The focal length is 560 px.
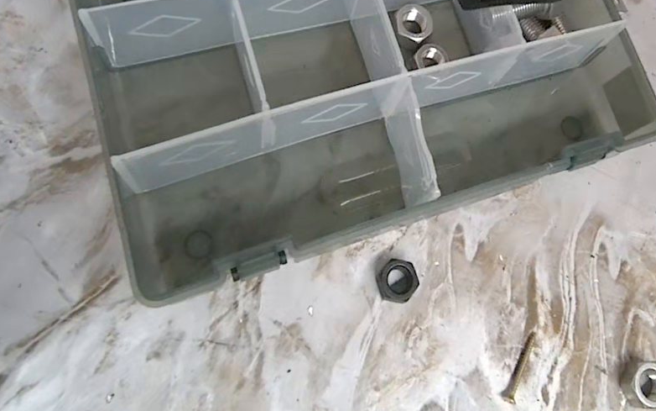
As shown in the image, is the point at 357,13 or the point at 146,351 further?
the point at 357,13

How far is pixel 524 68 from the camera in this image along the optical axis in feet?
1.105

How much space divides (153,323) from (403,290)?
0.429 ft

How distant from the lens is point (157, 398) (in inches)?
11.78

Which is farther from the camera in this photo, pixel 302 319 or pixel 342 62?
pixel 342 62

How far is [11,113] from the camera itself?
322 mm

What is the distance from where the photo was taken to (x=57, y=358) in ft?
0.979

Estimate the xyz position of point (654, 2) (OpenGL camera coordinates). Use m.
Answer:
(0.242, 0.139, -0.388)

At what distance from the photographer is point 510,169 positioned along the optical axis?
1.134 ft

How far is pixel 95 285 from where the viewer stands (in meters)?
0.307

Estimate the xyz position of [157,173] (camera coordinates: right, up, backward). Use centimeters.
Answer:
(-8.2, 1.5, -29.4)

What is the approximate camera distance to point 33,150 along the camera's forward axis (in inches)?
12.56

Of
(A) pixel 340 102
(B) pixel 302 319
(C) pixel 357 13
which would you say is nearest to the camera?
(A) pixel 340 102

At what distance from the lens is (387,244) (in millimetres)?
328

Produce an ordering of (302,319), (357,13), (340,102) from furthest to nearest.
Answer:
1. (357,13)
2. (302,319)
3. (340,102)

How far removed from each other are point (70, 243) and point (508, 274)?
240 millimetres

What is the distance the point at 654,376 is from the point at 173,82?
320 millimetres

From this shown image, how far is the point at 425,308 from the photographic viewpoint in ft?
1.056

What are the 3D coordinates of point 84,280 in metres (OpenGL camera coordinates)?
(-0.121, -0.034, -0.307)

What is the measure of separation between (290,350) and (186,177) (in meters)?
0.102

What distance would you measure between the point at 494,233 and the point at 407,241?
0.055m

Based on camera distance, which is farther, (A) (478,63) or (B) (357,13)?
(B) (357,13)

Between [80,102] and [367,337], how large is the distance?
0.648 ft
